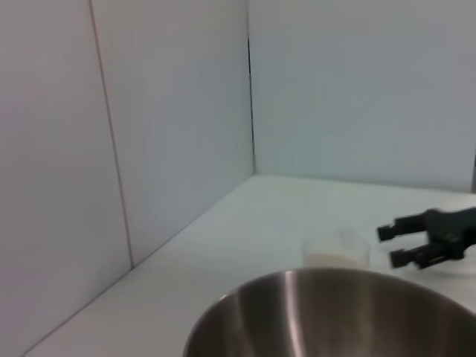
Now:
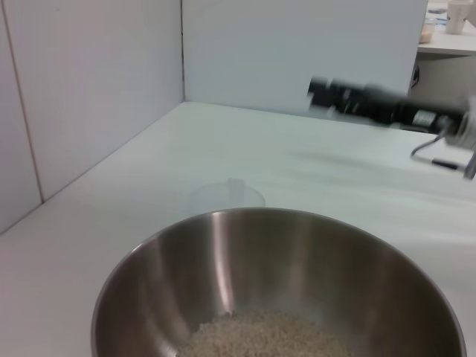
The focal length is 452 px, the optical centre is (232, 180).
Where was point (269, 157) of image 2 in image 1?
[337, 223]
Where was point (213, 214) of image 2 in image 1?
[285, 272]
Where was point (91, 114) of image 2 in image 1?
[176, 187]
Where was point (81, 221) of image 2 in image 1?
[167, 281]
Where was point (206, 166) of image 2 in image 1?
[277, 232]
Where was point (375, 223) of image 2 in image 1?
[446, 286]
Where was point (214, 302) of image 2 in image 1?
[289, 355]
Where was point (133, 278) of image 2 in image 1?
[217, 326]
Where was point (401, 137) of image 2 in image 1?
[471, 203]
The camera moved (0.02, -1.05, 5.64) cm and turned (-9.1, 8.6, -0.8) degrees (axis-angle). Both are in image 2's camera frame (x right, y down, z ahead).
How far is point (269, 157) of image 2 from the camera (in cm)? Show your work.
Match in image 1: (337, 223)
Lens distortion: small
Corrected for the turn = (337, 223) rotated by (9.1, -8.6, 0.8) degrees = (267, 152)
Disparity in y = 152 - 157 = -5 px, too small to triangulate
Depth ≈ 66.5 cm
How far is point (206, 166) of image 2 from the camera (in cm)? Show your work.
Match in image 1: (277, 232)
Lens distortion: small
Corrected for the turn = (277, 232) rotated by (9.1, -8.6, 0.8) degrees = (209, 160)
Disparity in y = 160 - 166 = -6 px, too small to triangulate
Depth ≈ 63.2 cm
